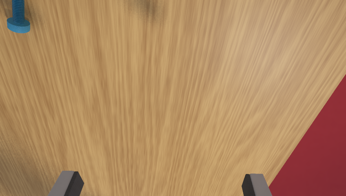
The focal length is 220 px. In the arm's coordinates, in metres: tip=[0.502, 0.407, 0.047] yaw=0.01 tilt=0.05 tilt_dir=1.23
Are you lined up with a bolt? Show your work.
Bolt: at (18, 18)
Going straight down, the gripper lands at: (168, 69)
Offset right in the picture ≈ -0.114 m
Offset up in the picture ≈ 0.053 m
Picture right, in the arm's axes = (cos(yaw), sin(yaw)) = (cos(0.01), sin(0.01)) = (1.000, 0.010)
Picture up, in the arm's axes = (-sin(yaw), cos(yaw)) = (-0.010, 1.000)
Move = offset right × picture right + offset up × picture up = -0.114 × (1.000, 0.010) + 0.053 × (-0.010, 1.000) = (-0.115, 0.052) m
New position = tip + move = (0.502, 0.407) + (-0.115, 0.052) = (0.387, 0.459) m
Length of the move = √((-0.115)² + 0.052²) = 0.126 m
Lined up (within 0.02 m)? 0.126 ≥ 0.02, so no
